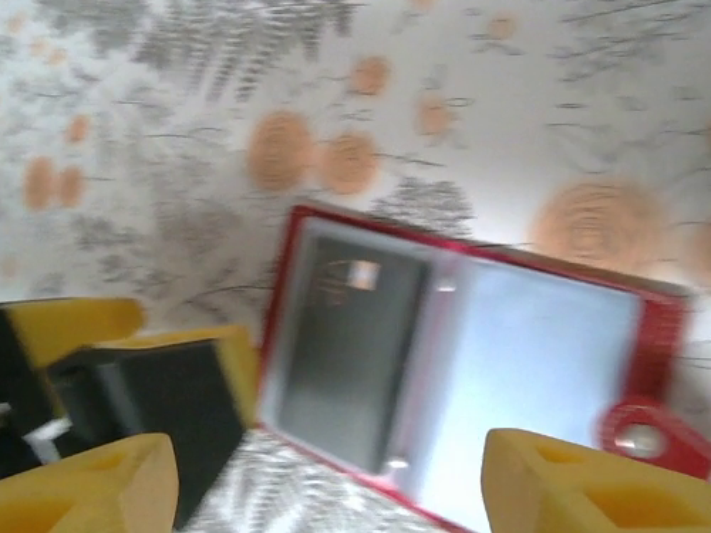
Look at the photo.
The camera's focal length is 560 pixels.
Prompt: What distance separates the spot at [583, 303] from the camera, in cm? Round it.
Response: 19 cm

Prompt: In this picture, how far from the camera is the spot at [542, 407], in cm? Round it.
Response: 20 cm

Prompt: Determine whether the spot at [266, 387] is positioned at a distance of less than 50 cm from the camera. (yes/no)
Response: yes

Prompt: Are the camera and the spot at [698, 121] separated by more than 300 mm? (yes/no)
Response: no

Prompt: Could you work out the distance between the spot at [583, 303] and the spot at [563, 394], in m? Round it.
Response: 0.03 m

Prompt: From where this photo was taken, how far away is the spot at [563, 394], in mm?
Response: 195 mm

